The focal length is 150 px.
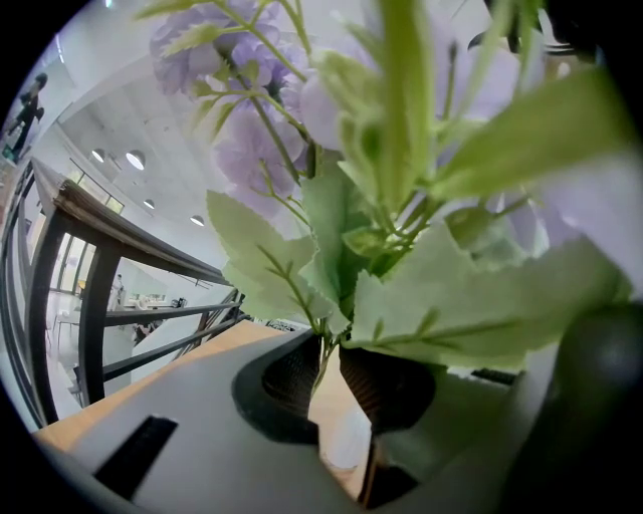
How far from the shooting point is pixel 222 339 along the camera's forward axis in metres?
0.498

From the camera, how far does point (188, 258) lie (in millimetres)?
476

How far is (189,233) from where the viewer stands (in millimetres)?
4289

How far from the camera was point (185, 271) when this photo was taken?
1.556 feet

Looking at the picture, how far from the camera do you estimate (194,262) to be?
0.519 m

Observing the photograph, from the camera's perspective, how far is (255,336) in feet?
2.306

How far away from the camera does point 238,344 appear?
0.520 metres

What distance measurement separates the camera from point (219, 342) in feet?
1.502
